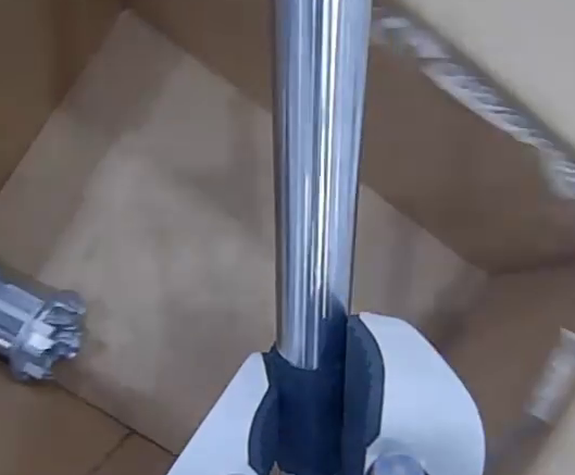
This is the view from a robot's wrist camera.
<question>ok so the spot at column 30, row 0 and the spot at column 421, row 4, which one is further away from the camera in this shot</question>
<answer>spot at column 30, row 0</answer>
<question>How far from the camera would you say the spot at column 202, row 353 is? (in centimetres) Digits only.</question>
<answer>34.1</answer>
<question>Find the distance between the spot at column 421, row 4 and the spot at column 500, row 58. (in centimetres) Digits only.</question>
<answer>3.7</answer>
<question>The spot at column 571, row 61 vs the spot at column 267, row 299, which is nearer the lens?</question>
<answer>spot at column 571, row 61</answer>
<question>Let me know the depth of the spot at column 500, row 58. (in centimetres) Digits only.</question>
<answer>20.8</answer>
